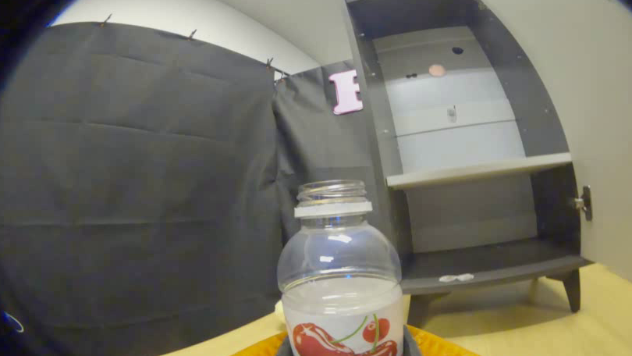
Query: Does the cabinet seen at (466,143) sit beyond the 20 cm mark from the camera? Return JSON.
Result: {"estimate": true}
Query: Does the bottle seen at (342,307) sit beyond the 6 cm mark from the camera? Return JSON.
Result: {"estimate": true}
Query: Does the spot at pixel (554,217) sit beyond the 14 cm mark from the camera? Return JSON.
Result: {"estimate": true}
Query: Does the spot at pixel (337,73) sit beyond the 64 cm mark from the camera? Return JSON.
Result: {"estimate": true}
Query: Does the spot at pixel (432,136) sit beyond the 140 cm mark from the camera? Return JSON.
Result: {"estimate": false}
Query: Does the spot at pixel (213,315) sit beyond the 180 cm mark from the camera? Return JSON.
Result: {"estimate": false}
